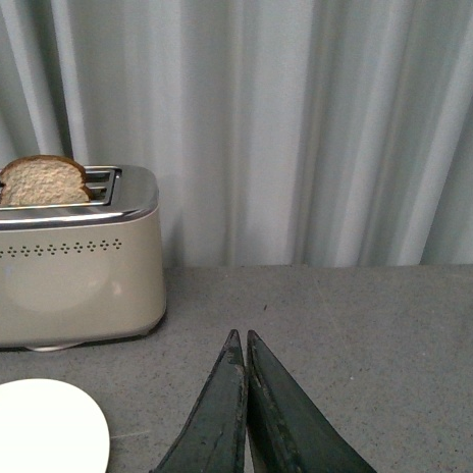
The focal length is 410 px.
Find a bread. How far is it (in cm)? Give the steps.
Location: (40, 178)
Edges: (0, 180), (85, 180)
Span in pixels = 85 - 0 = 85 px
Actual span ~ 9.1 cm
Depth = focal length * actual span / span in pixels = 410 * 9.1 / 85 = 43.9 cm
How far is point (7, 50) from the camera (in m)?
0.52
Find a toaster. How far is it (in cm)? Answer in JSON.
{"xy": [42, 277], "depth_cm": 43.6}
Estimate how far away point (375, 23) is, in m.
0.50
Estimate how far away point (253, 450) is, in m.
0.09
